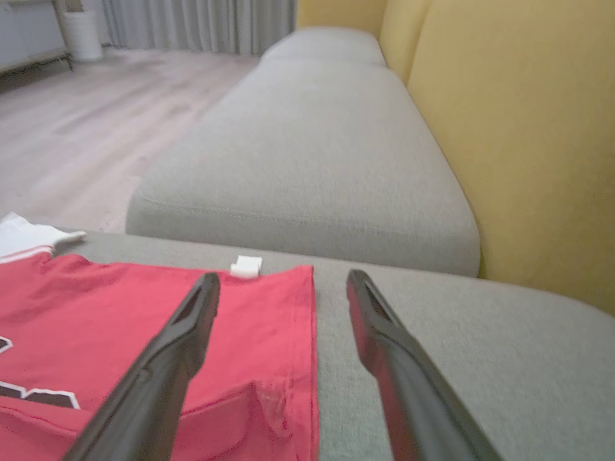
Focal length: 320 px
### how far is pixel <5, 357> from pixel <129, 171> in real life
44.8 inches

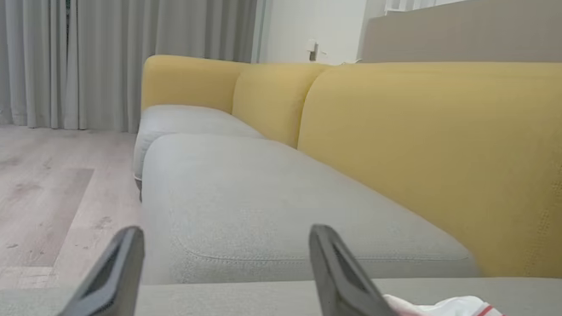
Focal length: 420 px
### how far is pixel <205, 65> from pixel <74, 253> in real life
71.7 inches

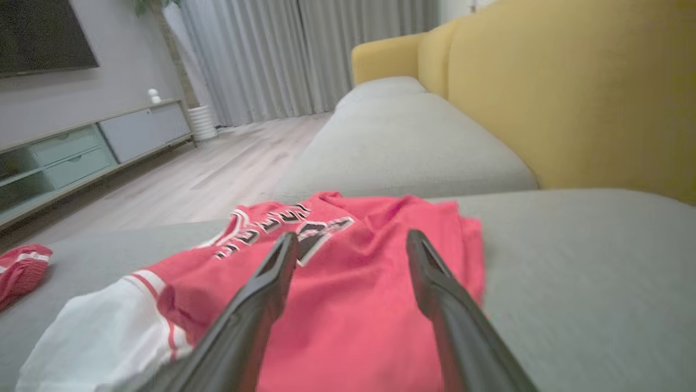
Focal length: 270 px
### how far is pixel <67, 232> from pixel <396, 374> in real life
80.4 inches

